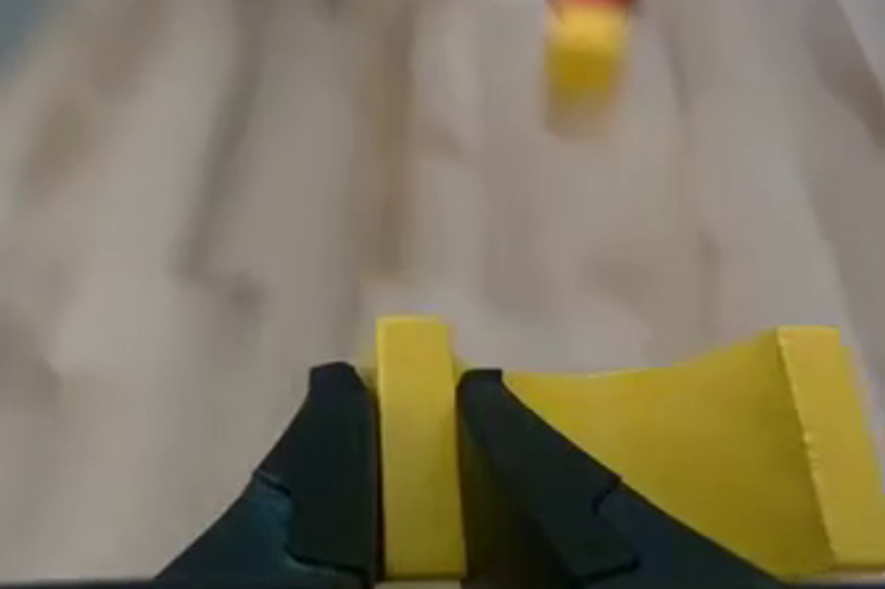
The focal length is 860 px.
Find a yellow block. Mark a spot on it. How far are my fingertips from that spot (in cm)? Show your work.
Where the fingertips would meet: at (419, 408), depth: about 11.0 cm
Yellow block: at (413, 339), depth: about 10.3 cm
Ahead = object depth - fingertip depth = 10.3 - 11.0 = -0.7 cm
Right of the fingertips: about -0.1 cm
Down from the fingertips: about -0.9 cm
Distance = sqrt(ahead^2 + right^2 + down^2) = sqrt((-0.7)^2 + (-0.1)^2 + (-0.9)^2) = 1.1 cm
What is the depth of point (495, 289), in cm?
34.0
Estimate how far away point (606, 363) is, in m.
0.310
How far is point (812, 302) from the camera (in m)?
0.312
